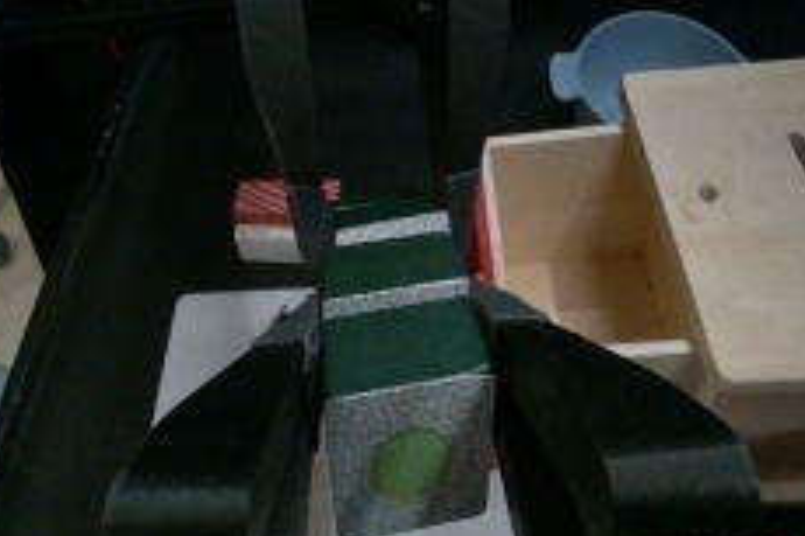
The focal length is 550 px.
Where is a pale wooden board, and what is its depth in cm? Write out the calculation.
Pixel: (747, 257)
Opposite edges: (721, 68), (721, 380)
Size in pixels = 380 - 68 = 312 px
Actual size ≈ 15.1 cm
Distance from the camera = focal length × actual size / size in pixels = 550 × 15.1 / 312 = 26.6 cm
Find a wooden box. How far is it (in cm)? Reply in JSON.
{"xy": [680, 239], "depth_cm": 25.7}
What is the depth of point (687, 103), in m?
0.299
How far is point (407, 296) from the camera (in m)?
0.130
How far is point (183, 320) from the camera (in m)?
0.398
